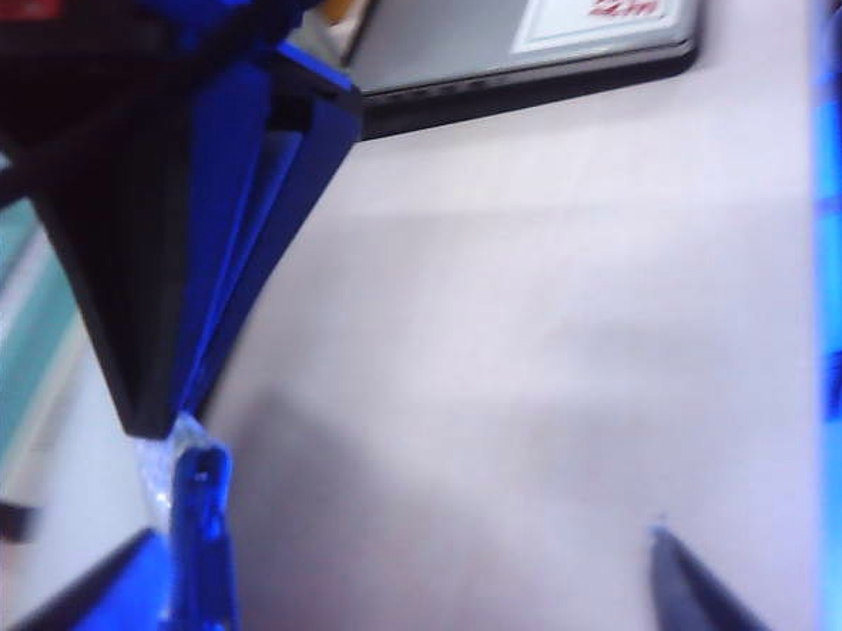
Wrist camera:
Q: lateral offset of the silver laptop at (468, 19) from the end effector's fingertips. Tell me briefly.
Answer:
Should be 0.7cm right.
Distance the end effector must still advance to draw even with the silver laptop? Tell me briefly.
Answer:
36.6cm forward.
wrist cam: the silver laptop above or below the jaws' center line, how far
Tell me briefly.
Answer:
3.2cm up.
